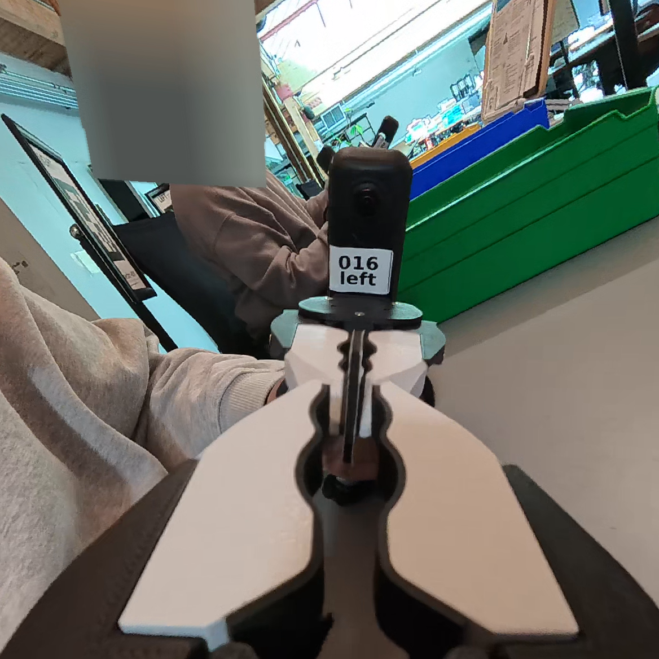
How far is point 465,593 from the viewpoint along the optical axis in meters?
0.062

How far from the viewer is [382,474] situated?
10.6cm

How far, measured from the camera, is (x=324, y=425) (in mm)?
123

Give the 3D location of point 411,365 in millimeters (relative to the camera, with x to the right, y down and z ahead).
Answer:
(35, 18, 192)

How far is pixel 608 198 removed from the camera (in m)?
0.421

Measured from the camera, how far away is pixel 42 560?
23.7 centimetres

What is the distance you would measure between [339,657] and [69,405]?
0.253 metres

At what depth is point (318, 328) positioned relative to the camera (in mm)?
240

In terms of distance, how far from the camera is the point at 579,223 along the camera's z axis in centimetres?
43.1

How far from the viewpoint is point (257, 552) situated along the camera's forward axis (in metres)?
0.070

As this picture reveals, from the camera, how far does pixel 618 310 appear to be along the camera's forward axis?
31.9 centimetres

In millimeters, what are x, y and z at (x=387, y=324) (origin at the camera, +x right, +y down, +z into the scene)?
(32, 1, 251)

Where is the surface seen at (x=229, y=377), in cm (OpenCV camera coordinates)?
(-8.3, 4.5, 38.2)
